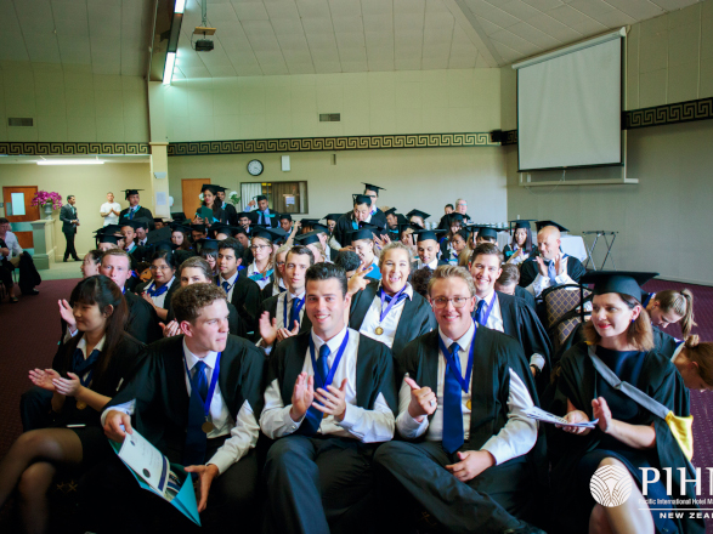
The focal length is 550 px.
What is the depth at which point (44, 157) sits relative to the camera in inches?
550

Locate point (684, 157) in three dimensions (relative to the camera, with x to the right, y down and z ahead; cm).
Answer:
(583, -195, 964)

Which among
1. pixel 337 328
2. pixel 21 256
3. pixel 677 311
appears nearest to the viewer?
pixel 337 328

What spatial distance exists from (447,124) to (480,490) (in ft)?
41.1

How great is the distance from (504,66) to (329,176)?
16.6ft

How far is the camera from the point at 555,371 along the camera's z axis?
8.44 ft

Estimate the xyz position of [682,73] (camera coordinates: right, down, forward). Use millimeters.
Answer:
(5614, -3340, 9347)

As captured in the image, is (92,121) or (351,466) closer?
(351,466)

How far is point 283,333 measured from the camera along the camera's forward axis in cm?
299

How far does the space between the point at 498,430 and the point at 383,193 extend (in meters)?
12.2

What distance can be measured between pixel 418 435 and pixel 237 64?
13.1 meters

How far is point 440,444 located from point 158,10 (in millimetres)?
11121

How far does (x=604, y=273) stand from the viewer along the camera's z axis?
242 centimetres

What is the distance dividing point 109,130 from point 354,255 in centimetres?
1199

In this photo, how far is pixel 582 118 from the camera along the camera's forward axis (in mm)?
11117

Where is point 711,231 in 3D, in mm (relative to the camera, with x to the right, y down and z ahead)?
(6097, -616, 9302)

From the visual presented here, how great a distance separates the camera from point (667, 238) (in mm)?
10054

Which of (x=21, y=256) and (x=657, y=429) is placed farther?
(x=21, y=256)

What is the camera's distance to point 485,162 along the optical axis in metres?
13.9

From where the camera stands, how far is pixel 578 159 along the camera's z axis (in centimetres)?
1133

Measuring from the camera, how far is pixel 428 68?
13.6 metres

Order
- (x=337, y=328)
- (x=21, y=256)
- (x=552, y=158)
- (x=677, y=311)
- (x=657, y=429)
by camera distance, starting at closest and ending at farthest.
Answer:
(x=657, y=429)
(x=337, y=328)
(x=677, y=311)
(x=21, y=256)
(x=552, y=158)

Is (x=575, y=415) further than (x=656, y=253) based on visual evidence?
No
